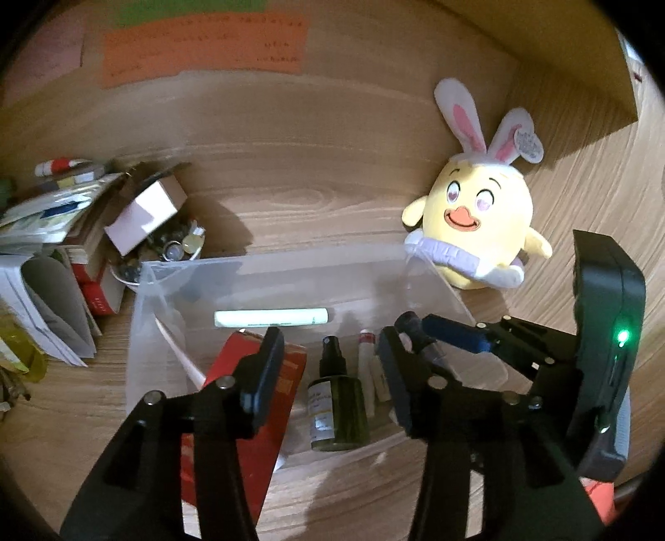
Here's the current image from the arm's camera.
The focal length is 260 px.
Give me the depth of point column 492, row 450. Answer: 5.1 cm.
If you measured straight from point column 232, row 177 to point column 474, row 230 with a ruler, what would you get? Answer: 28.0 cm.
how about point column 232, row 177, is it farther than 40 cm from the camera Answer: No.
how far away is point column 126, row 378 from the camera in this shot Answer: 10.0 cm.
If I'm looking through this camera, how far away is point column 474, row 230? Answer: 26.1 cm.
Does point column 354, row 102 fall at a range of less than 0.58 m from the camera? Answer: Yes.
